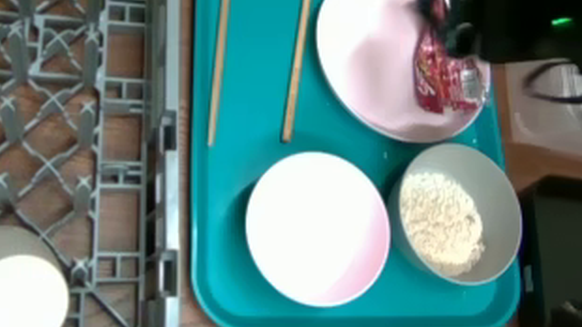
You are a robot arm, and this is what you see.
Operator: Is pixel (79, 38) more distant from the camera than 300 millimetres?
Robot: Yep
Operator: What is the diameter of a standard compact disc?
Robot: A standard compact disc has a diameter of 12 centimetres.
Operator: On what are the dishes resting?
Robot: The dishes are resting on a teal tray.
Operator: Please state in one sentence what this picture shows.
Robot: The picture shows a teal tray holding round dishes, a red packet and a pair of thin wooden sticks, with a grey plastic rack-like structure beside it.
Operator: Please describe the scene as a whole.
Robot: A teal tray carries a pale pink plate with a shiny red packet, a white and pink round dish, a grey bowl of pale, flaky food and two thin wooden sticks. A grey plastic lattice structure stands to the left, over a brown surface. Dark equipment is partly visible along the right side.
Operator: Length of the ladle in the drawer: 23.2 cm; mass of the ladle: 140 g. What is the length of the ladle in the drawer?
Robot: The ladle in the drawer is 23.2 cm long.
